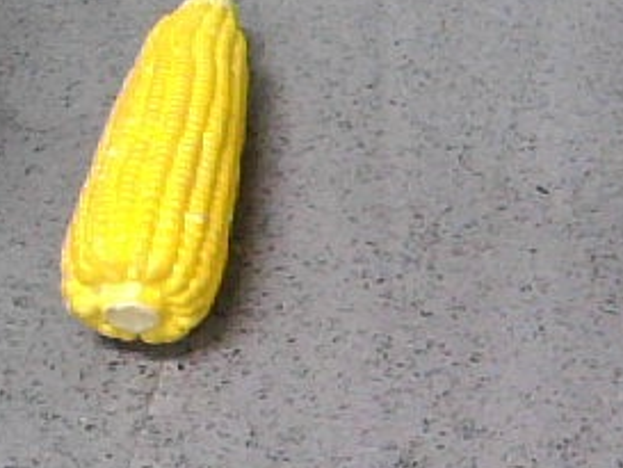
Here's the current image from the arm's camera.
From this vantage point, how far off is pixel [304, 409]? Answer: 0.361 meters.
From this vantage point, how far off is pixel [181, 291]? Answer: 0.358 meters.
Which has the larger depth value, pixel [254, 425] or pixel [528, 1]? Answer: Pixel [528, 1].
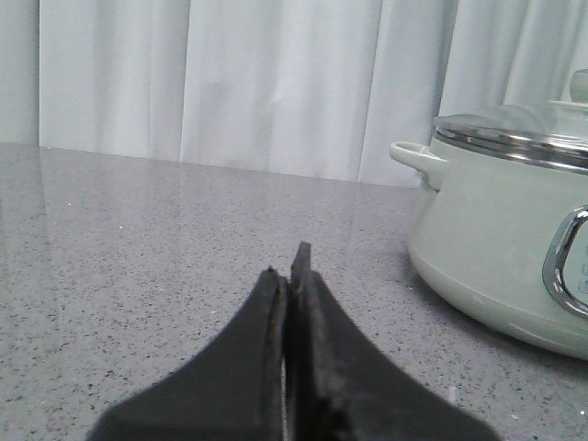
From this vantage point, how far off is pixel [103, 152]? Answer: 0.800 meters.
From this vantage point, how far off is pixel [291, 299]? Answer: 0.120 meters.
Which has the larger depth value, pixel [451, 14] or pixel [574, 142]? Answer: Pixel [451, 14].
